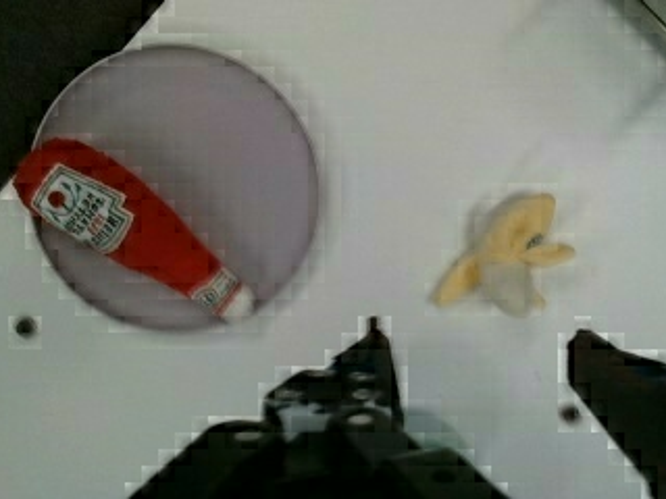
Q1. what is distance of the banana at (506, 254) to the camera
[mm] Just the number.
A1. 556

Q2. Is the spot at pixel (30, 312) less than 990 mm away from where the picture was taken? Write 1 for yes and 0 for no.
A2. 1

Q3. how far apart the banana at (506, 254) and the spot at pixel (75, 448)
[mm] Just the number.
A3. 410

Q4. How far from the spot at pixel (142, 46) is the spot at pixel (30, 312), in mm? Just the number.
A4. 250

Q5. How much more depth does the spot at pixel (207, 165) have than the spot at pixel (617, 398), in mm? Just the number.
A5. 414

